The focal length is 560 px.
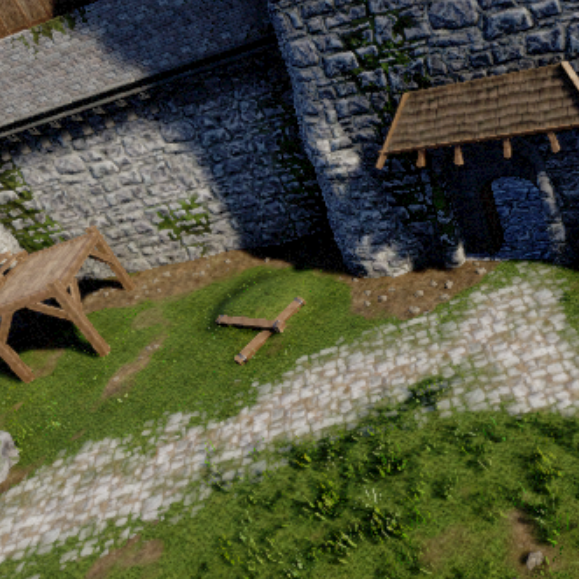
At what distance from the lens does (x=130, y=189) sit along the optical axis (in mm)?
23232

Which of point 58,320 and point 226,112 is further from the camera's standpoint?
point 58,320

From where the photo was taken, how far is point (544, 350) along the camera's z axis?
13117 mm

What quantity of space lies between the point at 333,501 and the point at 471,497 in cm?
299

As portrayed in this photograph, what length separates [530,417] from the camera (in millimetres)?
11855

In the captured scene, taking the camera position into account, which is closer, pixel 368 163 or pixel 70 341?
pixel 368 163

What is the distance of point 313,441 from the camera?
535 inches

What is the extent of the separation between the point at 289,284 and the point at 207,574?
1003 cm

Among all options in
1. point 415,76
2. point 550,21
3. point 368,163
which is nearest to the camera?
point 550,21

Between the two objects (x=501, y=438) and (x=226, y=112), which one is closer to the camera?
(x=501, y=438)

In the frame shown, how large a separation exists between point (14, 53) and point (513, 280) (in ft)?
59.8

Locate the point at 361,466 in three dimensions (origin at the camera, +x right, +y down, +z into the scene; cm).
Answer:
(170, 399, 1290)

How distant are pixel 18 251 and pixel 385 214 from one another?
15986 millimetres

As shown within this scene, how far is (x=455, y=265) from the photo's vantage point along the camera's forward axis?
56.9ft

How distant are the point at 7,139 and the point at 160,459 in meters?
14.6

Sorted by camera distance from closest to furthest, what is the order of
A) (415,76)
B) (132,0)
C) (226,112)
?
(415,76)
(132,0)
(226,112)

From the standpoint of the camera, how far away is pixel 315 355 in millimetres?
16788

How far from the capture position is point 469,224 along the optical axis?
17.0 metres

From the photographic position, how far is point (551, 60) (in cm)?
1226

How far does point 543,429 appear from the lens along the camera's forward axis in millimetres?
11485

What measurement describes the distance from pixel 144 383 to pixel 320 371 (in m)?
6.37

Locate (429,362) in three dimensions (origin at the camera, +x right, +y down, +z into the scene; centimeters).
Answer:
(374, 193, 1453)

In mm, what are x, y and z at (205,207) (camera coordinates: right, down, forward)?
(-3174, -3309, 22798)
